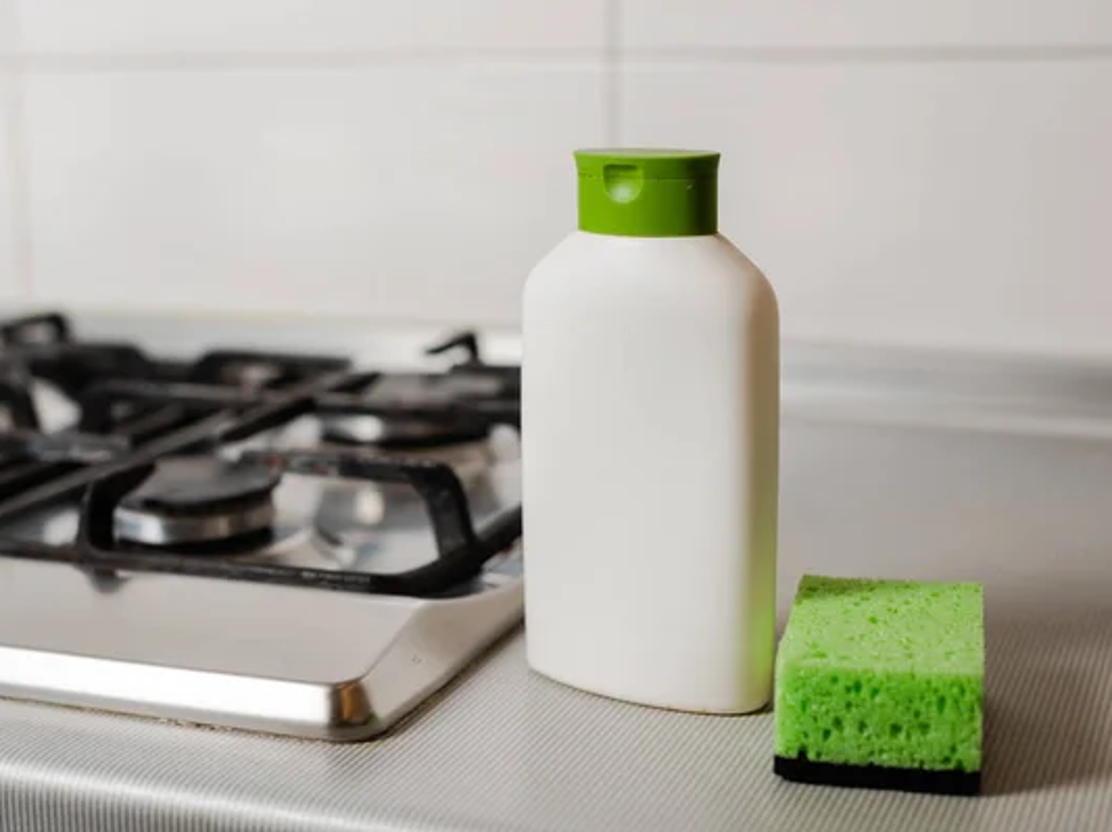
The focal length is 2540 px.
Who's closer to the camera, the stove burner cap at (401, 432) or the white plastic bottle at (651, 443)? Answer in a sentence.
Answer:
In this photo, of the stove burner cap at (401, 432) and the white plastic bottle at (651, 443), the one closer to the camera is the white plastic bottle.
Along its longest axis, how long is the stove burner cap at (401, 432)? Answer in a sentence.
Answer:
Based on the photo, the length of the stove burner cap at (401, 432) is estimated at 74 mm.
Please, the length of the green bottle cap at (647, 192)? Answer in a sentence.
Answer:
The estimate for the length of the green bottle cap at (647, 192) is 45 mm.
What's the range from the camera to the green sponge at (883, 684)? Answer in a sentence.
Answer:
The distance between the lens and the green sponge at (883, 684) is 782 mm.
